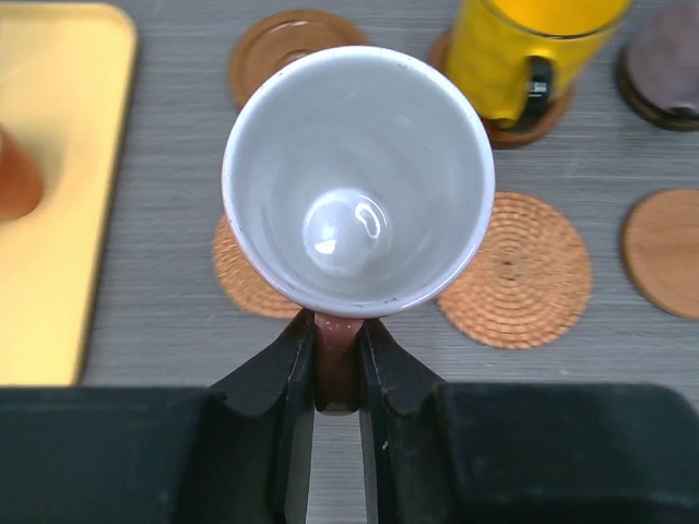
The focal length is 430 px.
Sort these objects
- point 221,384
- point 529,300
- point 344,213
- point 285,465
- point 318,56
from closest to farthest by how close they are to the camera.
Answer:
point 285,465
point 221,384
point 318,56
point 344,213
point 529,300

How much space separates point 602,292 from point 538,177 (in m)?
0.09

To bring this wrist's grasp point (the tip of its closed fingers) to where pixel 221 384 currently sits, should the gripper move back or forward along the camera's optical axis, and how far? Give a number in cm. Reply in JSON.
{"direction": "back", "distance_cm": 6.7}

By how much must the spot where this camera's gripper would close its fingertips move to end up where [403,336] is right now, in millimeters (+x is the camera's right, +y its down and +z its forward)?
(40, 26, 123)

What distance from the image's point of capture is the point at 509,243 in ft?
0.93

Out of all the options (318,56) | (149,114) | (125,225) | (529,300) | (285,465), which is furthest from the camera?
(149,114)

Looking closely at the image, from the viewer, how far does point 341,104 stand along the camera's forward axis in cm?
12.0

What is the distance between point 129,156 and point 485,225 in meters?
0.29

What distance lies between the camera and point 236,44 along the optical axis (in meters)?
0.32

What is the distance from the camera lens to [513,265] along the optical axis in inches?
11.00

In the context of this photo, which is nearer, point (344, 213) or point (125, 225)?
point (344, 213)

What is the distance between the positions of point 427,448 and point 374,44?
0.34 metres

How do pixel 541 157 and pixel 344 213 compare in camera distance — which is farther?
pixel 541 157

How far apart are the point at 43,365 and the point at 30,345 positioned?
0.053 ft

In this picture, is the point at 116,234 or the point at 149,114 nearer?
the point at 116,234

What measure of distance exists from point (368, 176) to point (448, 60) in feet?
0.63

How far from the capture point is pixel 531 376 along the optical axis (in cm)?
26.6

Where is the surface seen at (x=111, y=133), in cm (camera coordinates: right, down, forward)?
(-16.8, -9.6, 30.8)

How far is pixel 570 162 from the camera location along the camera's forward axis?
0.30 metres

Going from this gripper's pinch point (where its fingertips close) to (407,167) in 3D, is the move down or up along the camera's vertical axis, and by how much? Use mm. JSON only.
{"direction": "up", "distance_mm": 49}

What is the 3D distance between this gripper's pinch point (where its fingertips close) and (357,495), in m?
0.15

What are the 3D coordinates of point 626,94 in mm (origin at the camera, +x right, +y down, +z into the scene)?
(207, -127, 311)

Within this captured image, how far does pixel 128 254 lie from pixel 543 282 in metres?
0.28

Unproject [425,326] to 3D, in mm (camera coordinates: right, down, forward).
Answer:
(52, 38, 274)

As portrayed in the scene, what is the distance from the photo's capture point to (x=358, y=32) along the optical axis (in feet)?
1.05

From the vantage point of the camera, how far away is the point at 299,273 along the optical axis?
0.433ft

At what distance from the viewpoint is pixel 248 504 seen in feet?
0.18
